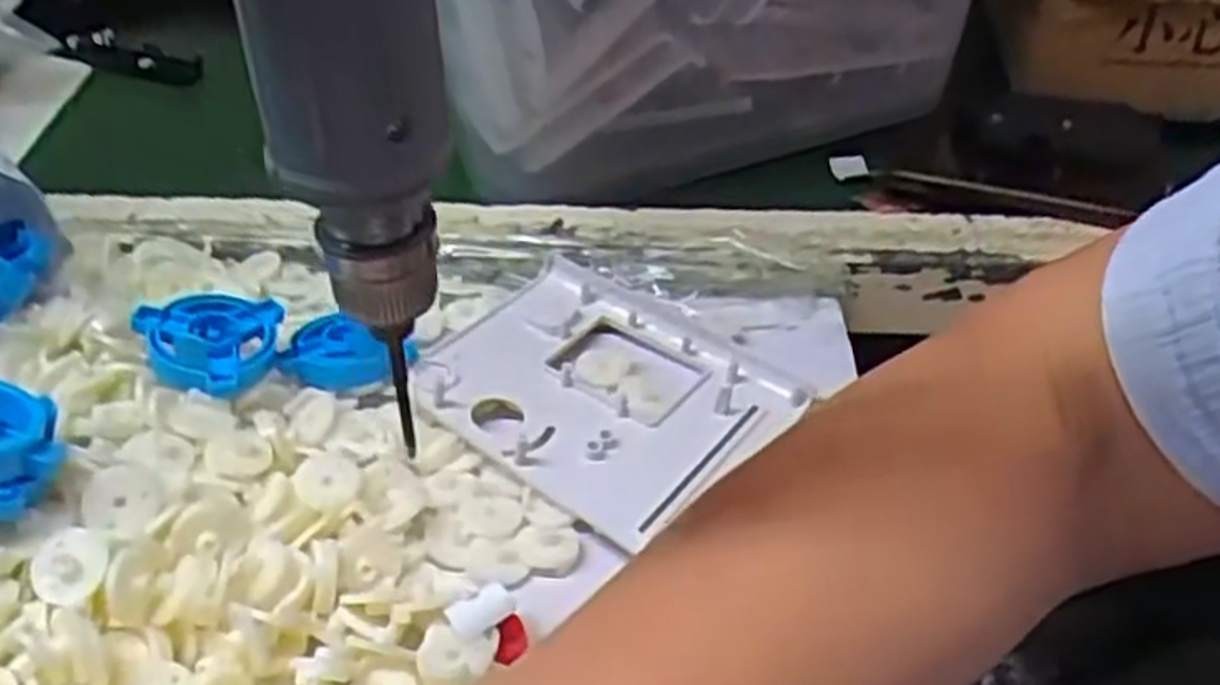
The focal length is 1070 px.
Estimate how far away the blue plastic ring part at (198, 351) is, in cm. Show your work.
Opposite edges: (131, 321), (283, 321)
Physical size ≈ 6.0 cm
Apparent size = 283 − 131 = 152 px
Distance from the camera = focal length × physical size ÷ apparent size = 1070 × 6.0 ÷ 152 = 42.2 cm
